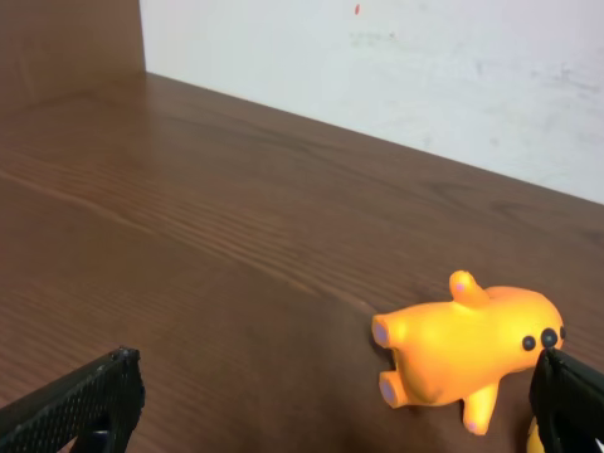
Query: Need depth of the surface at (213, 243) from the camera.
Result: 15.0 inches
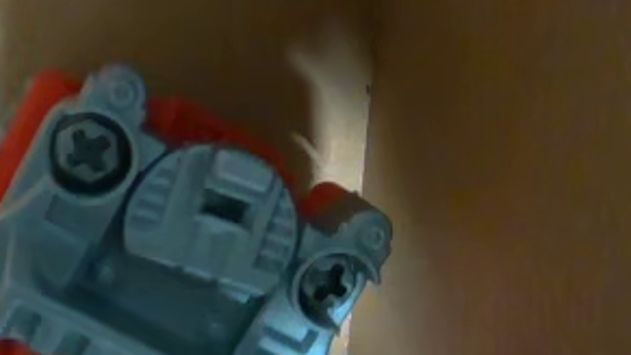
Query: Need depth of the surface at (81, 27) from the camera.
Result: 5.6 inches
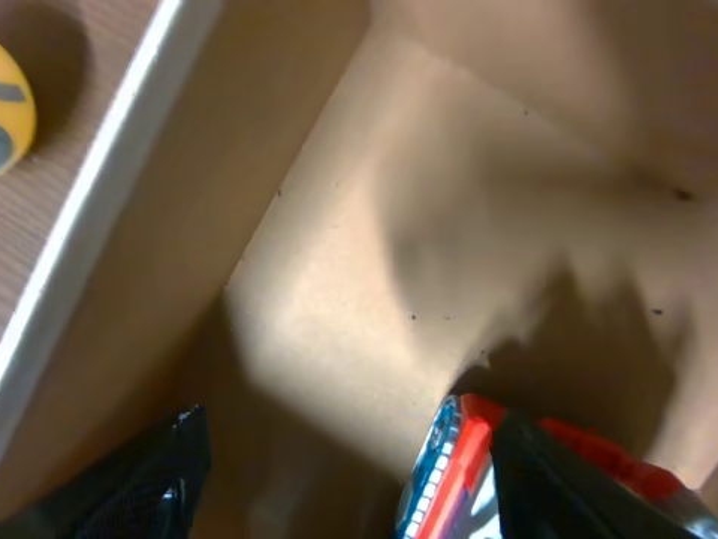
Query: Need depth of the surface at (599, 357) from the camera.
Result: 6.6 inches
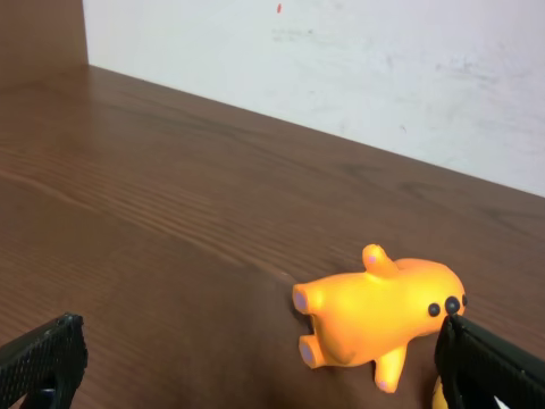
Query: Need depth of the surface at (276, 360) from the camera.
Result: 10.6 inches
